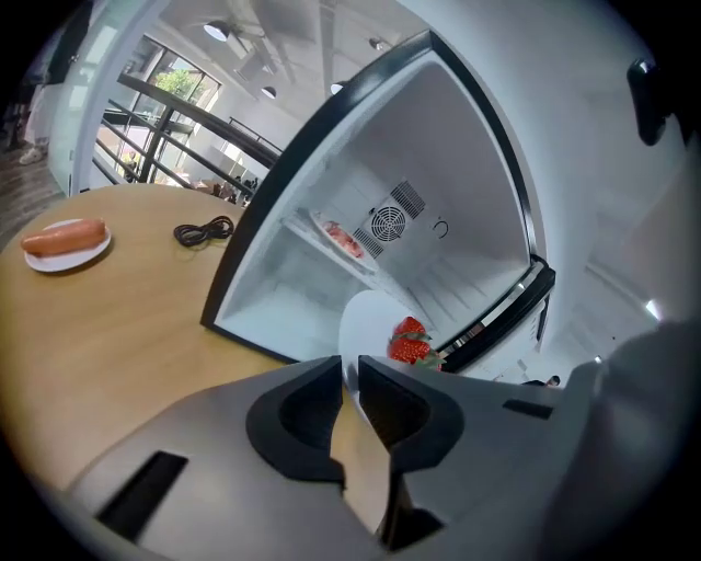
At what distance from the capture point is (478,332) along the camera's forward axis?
26.8 cm

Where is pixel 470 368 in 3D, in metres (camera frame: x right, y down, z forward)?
(0.247, 0.188, 0.263)

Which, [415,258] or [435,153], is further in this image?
[415,258]

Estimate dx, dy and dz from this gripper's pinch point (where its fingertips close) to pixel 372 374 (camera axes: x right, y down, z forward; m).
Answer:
(0.006, 0.003, -0.023)

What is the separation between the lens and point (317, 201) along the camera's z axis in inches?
12.59

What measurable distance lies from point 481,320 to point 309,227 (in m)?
0.351

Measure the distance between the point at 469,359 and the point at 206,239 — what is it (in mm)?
634

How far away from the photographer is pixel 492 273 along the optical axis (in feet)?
0.894

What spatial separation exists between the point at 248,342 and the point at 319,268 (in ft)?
0.755

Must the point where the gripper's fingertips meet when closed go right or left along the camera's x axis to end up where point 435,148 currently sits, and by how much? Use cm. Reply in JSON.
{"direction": "right", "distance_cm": 12.3}

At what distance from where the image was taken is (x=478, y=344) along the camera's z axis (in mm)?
248

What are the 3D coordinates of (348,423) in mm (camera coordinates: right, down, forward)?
(2, 295, 266)

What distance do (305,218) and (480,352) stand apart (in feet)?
1.250

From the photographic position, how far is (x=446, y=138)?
0.522 ft

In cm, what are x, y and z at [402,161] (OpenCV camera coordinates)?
(11.2, -23.6, 29.2)

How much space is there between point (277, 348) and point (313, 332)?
0.299ft

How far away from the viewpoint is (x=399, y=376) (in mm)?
73

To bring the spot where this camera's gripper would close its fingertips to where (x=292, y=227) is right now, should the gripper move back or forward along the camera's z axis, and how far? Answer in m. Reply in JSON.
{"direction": "forward", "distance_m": 0.073}

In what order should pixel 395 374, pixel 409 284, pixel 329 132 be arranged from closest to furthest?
pixel 395 374, pixel 329 132, pixel 409 284

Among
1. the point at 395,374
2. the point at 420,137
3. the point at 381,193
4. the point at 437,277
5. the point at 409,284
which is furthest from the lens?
the point at 409,284

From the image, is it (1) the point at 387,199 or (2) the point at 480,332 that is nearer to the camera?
(2) the point at 480,332

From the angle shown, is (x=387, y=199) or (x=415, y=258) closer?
(x=387, y=199)

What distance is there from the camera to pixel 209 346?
0.668 ft

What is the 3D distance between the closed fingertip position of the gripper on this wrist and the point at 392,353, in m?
0.047

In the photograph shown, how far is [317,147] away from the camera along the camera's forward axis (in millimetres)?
114

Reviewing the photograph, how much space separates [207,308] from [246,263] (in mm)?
102

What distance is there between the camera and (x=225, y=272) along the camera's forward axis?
0.159 meters
